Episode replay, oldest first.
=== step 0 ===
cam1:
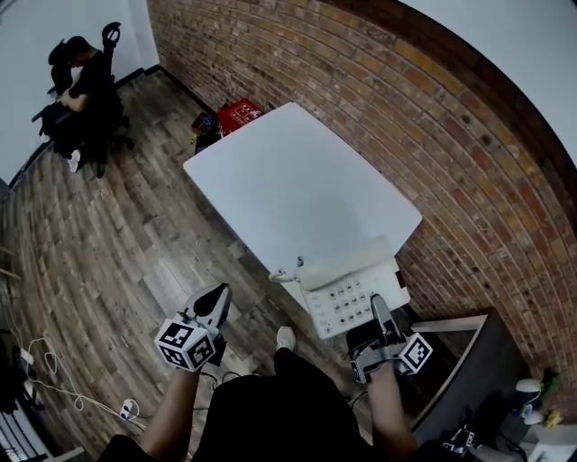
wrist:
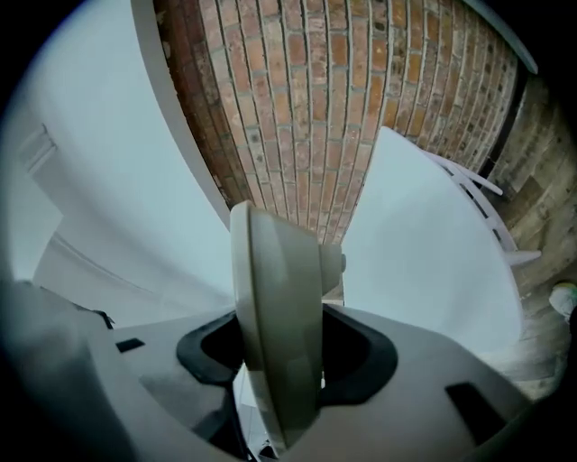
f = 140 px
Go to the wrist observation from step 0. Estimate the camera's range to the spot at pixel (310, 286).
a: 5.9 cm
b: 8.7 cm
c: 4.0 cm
b: 8.7 cm
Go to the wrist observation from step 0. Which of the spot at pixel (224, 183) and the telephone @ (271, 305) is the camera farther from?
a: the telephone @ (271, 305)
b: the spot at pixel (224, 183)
b: the spot at pixel (224, 183)
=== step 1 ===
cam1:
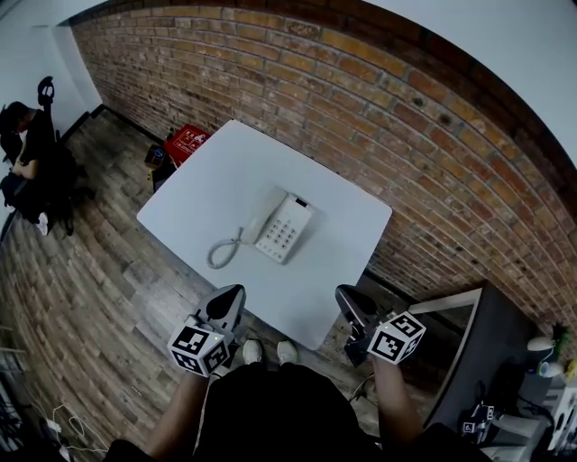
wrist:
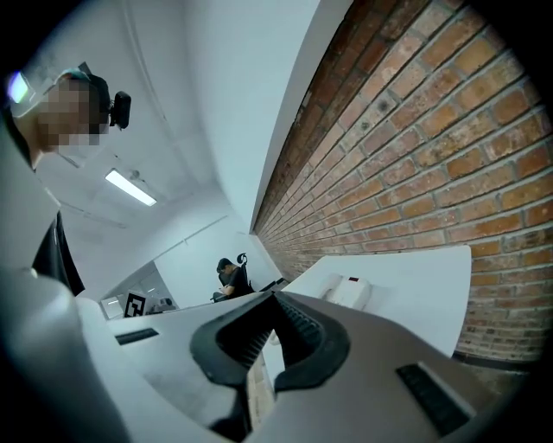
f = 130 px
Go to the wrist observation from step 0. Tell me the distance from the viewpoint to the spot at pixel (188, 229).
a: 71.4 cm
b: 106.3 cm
a: 71.4 cm
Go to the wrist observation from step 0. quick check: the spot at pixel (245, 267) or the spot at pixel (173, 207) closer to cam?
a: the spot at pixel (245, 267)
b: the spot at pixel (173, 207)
a: the spot at pixel (245, 267)
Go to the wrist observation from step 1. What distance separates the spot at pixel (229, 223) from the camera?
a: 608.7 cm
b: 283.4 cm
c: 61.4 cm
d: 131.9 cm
b: 283.4 cm
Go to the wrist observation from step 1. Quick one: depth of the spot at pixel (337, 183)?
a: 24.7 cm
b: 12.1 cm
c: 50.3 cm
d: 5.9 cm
c: 50.3 cm
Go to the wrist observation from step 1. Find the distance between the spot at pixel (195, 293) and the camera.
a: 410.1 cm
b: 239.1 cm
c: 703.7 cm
b: 239.1 cm
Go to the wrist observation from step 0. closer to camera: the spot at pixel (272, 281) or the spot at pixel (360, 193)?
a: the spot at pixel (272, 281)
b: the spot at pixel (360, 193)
a: the spot at pixel (272, 281)
